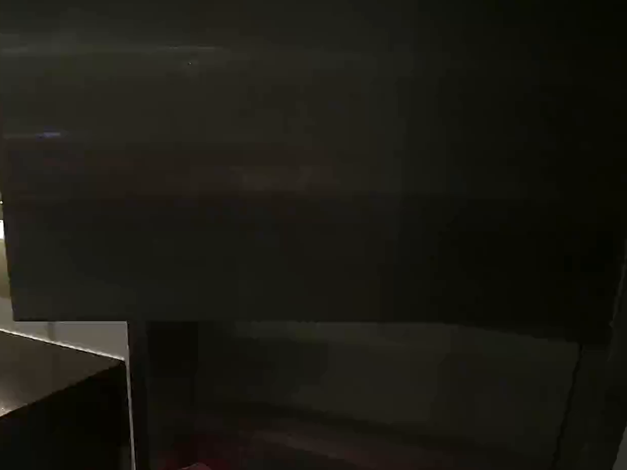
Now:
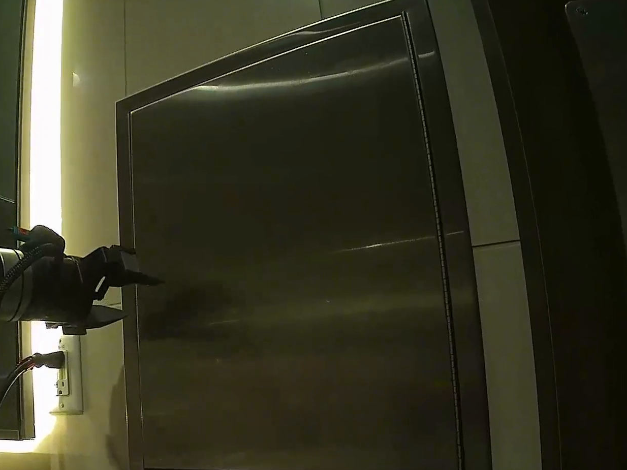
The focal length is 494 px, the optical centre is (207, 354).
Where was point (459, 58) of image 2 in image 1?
out of view
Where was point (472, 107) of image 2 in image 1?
out of view
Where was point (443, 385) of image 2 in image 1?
[615, 186]
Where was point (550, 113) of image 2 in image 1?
out of view
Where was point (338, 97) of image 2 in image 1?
out of view
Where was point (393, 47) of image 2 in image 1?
out of view
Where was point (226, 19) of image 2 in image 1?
out of view
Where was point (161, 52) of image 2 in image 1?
out of view
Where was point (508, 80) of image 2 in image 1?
out of view
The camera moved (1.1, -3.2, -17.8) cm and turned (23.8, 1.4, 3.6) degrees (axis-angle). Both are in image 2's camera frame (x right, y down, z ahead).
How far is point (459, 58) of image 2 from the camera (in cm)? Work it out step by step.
In image 1: out of view, so can't triangulate
Estimated depth ≈ 47.2 cm
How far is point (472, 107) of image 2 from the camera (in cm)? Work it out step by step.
In image 1: out of view, so can't triangulate
Estimated depth ≈ 46.6 cm
